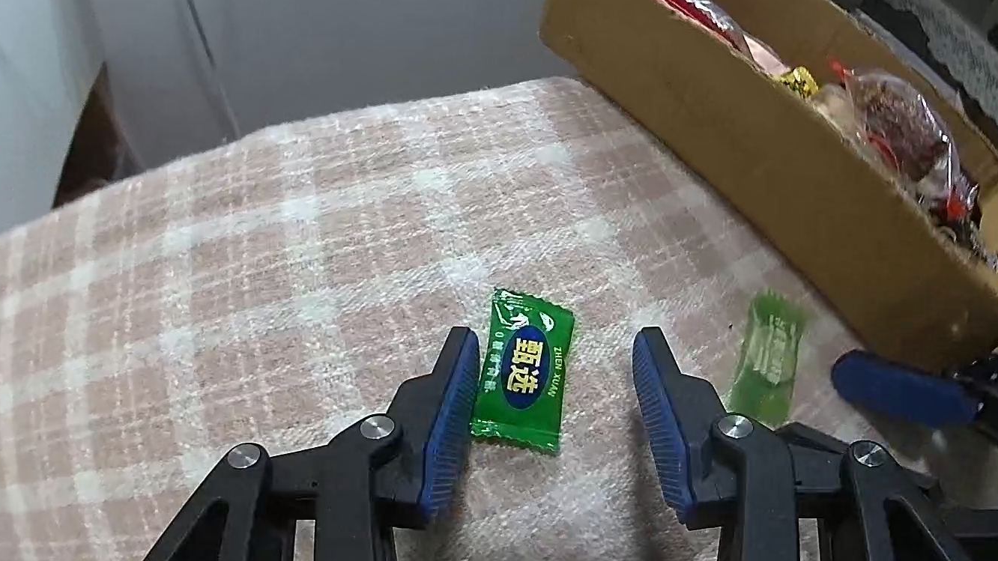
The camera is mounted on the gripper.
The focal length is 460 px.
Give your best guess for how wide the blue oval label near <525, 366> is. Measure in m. Just about 0.013 m.
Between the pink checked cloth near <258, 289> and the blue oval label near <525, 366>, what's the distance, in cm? It's about 8.3 cm.
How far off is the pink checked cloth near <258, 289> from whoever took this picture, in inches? The pink checked cloth near <258, 289> sits about 4.6 in away.
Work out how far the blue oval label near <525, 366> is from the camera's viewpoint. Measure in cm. Approximately 11.9 cm.
